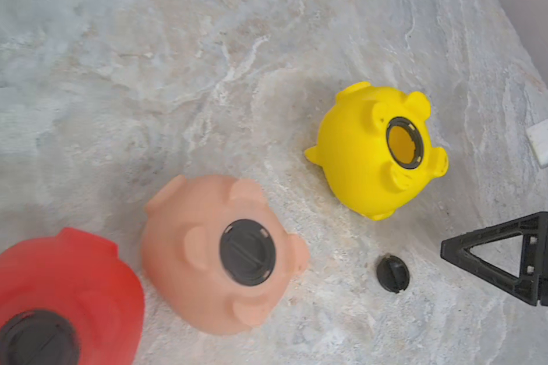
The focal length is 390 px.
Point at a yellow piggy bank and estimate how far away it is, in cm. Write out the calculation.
Position in the image: (377, 154)
Endpoints: (339, 92), (417, 193)
Span in pixels = √((417 - 339)² + (193 - 92)²) = 128 px
True span ≈ 11.5 cm
Distance = focal length · true span / span in pixels = 390 · 11.5 / 128 = 35.0 cm
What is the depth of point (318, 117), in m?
0.441
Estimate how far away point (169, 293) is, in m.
0.273
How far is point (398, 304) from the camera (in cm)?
39.7
